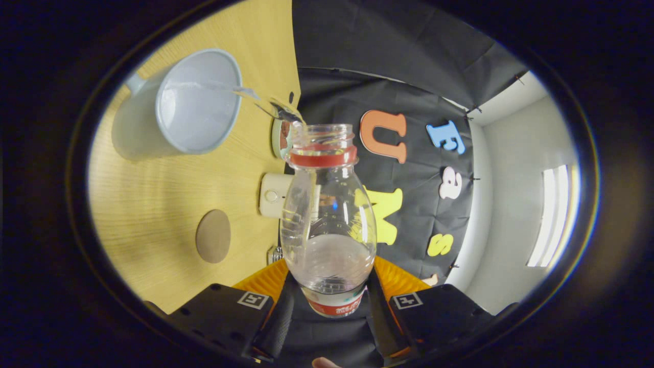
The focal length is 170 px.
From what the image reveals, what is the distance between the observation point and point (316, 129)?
7.5cm

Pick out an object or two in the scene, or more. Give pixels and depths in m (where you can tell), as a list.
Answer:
- small cream-white box (273, 195): 0.406 m
- black cloth wall (409, 102): 0.897 m
- clear plastic bottle (327, 214)
- pale blue cup (196, 102)
- round brown coaster (213, 236): 0.237 m
- wooden table (154, 204)

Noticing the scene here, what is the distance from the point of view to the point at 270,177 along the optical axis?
0.425m

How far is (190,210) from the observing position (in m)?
0.183

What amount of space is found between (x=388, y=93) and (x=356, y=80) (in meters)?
0.223

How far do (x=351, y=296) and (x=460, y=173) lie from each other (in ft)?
4.505

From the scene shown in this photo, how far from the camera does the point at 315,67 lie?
2.405ft

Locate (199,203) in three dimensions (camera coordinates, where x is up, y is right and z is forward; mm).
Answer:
(-23, -212, 205)

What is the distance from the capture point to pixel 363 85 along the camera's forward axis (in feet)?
2.682

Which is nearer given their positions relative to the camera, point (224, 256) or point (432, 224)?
point (224, 256)

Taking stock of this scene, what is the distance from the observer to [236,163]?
314 mm

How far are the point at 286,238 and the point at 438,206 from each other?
1.144 m

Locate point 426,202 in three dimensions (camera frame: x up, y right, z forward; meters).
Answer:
(-0.088, 0.590, 0.932)

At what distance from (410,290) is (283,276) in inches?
3.37

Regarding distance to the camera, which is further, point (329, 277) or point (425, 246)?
point (425, 246)

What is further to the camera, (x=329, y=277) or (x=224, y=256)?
(x=224, y=256)

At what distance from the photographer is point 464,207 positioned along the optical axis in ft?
3.388

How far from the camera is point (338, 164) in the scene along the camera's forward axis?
79 mm
